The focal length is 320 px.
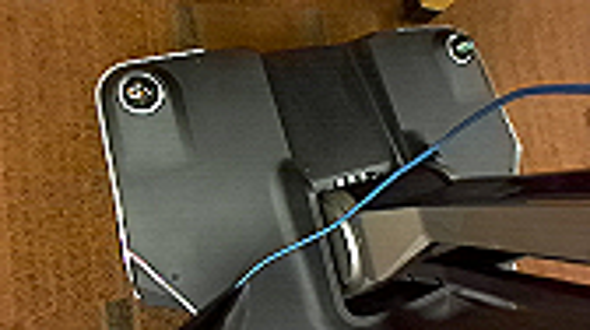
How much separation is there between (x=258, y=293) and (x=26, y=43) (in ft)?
2.147

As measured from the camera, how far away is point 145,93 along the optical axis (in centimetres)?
40.1

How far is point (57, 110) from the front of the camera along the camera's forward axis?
61.5cm

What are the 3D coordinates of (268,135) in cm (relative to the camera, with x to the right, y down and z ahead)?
(-3.5, -4.1, 43.2)

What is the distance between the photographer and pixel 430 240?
0.264 m

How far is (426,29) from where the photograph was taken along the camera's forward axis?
56.5 centimetres

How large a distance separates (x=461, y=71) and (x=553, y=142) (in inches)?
27.66

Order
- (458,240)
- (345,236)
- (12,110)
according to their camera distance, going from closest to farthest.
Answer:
1. (458,240)
2. (345,236)
3. (12,110)

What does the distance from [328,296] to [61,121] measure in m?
0.596

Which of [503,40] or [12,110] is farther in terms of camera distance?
[503,40]

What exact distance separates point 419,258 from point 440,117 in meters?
0.320

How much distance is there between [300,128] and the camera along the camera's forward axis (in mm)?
487

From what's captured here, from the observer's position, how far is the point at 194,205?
0.392 m

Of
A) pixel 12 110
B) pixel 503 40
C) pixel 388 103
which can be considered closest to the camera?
pixel 388 103

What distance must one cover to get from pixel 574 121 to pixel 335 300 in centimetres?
114.3

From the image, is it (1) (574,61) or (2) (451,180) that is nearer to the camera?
(2) (451,180)

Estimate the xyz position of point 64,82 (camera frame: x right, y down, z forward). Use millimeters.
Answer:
(-450, -162, 623)

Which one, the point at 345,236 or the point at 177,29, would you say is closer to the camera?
the point at 345,236

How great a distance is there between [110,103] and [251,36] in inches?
17.29

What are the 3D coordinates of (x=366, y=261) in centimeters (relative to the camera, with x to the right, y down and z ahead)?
(7.6, 10.1, 33.4)

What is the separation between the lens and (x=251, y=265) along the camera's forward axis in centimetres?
38.5

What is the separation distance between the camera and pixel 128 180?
0.384 meters

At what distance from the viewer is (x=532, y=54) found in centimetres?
103.8
